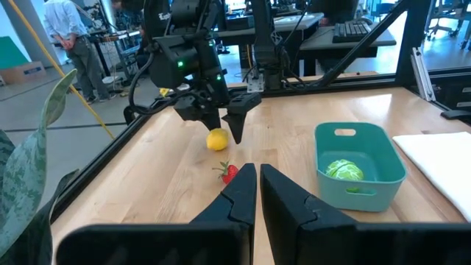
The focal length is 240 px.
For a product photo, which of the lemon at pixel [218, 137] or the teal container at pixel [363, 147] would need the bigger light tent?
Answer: the teal container
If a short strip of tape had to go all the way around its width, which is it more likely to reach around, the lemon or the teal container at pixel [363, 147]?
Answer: the lemon
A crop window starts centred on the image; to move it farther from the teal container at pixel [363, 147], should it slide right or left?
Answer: left
